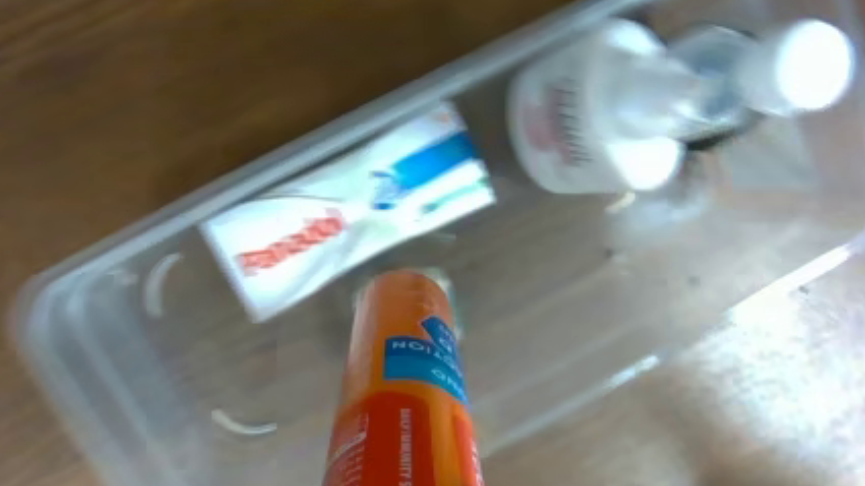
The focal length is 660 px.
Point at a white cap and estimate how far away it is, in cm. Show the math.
Pixel: (798, 68)
Endpoints: (782, 26), (810, 111)
Apparent span = sqrt((810 - 782)^2 + (111 - 26)^2) = 89 px
Physical span ≈ 3.1 cm
Distance from the camera = focal length * physical span / apparent span = 660 * 3.1 / 89 = 23.0 cm
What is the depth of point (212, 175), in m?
0.311
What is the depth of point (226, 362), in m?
0.330
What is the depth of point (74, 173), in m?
0.301
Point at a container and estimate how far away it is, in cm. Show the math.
Pixel: (192, 393)
Endpoints: (397, 89), (561, 417)
Apparent span = sqrt((561 - 397)^2 + (417 - 89)^2) = 367 px
Physical span ≈ 19.5 cm
Distance from the camera = focal length * physical span / apparent span = 660 * 19.5 / 367 = 35.1 cm
